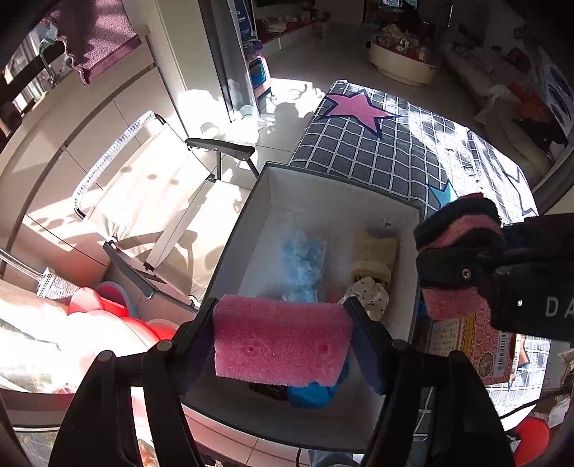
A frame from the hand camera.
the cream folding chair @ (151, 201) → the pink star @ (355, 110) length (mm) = 656
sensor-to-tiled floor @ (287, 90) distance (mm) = 1482
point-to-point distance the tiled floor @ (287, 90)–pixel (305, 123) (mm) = 520
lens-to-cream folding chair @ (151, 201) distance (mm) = 610
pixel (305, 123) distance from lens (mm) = 1283
